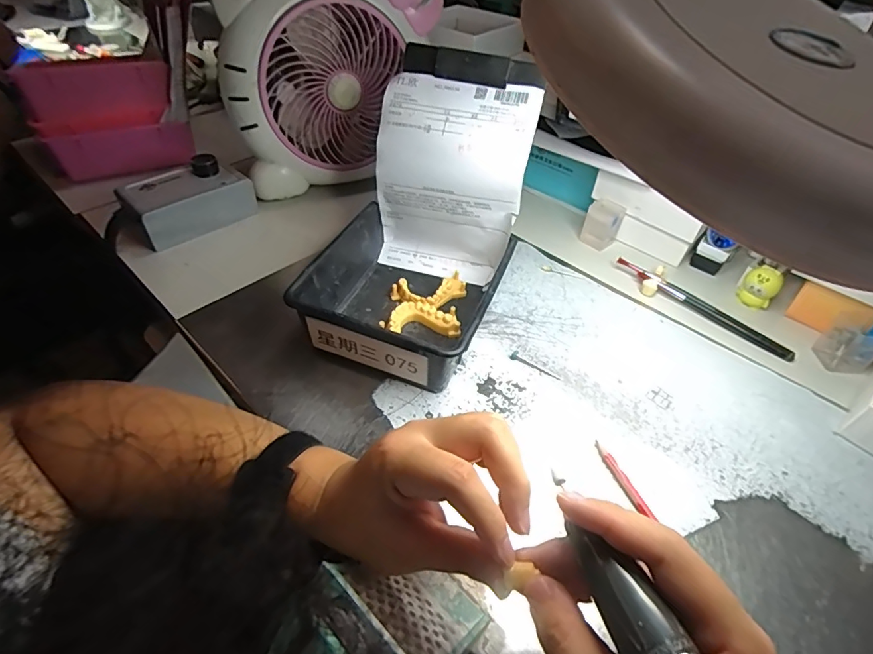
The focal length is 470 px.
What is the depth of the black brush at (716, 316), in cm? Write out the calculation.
Edge pixels: (615, 262), (795, 357)
True size parallel to the image plane ~ 21.6 cm
Apparent size = sqrt((795 - 615)**2 + (357 - 262)**2) = 204 px
Distance = focal length * true size / apparent size = 470 * 21.6 / 204 = 49.8 cm
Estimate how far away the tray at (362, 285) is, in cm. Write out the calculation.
Edge pixels: (300, 272), (474, 337)
True size parallel to the image plane ~ 17.7 cm
Apparent size = sqrt((474 - 300)**2 + (337 - 272)**2) = 186 px
Distance = focal length * true size / apparent size = 470 * 17.7 / 186 = 44.7 cm
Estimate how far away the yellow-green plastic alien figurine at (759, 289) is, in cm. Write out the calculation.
Edge pixels: (772, 265), (746, 306)
True size parallel to the image plane ~ 5.2 cm
Apparent size = sqrt((772 - 746)**2 + (306 - 265)**2) = 49 px
Distance = focal length * true size / apparent size = 470 * 5.2 / 49 = 49.9 cm
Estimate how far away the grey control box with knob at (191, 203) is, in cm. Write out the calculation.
Edge pixels: (108, 237), (251, 180)
True size parallel to the image plane ~ 18.2 cm
Apparent size = sqrt((251 - 108)**2 + (237 - 180)**2) = 154 px
Distance = focal length * true size / apparent size = 470 * 18.2 / 154 = 55.5 cm
